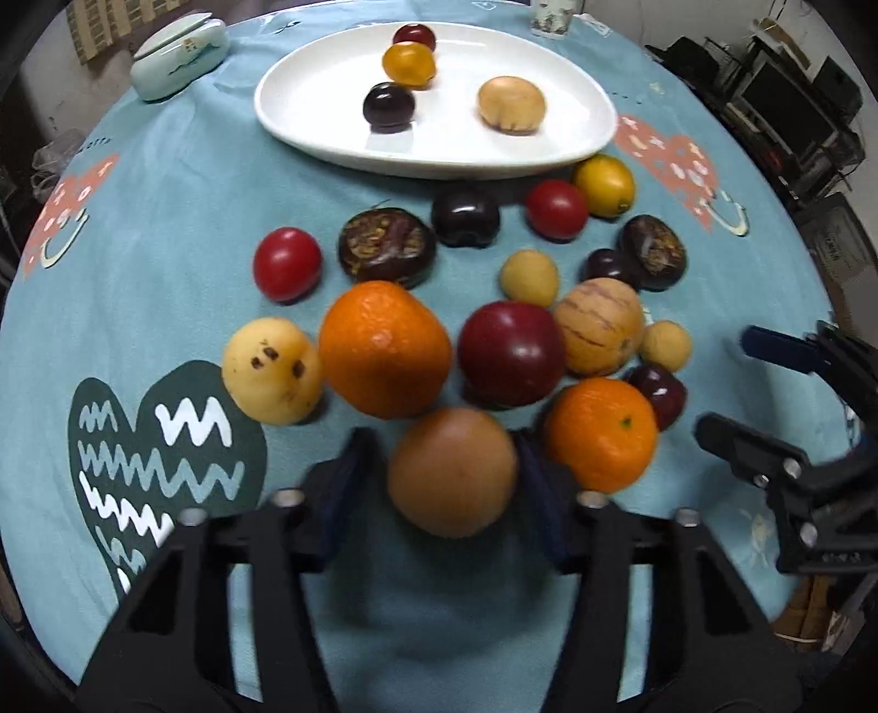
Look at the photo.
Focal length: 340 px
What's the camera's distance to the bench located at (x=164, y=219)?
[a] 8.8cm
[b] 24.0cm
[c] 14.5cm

c

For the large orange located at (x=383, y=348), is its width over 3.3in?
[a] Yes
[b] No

b

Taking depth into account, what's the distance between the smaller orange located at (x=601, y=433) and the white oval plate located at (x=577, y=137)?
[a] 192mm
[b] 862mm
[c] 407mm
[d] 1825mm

a

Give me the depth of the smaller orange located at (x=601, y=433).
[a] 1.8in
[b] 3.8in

b

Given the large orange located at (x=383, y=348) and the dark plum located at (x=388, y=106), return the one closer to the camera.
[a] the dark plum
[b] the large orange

b

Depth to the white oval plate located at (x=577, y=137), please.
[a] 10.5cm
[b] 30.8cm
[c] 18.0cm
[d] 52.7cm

c

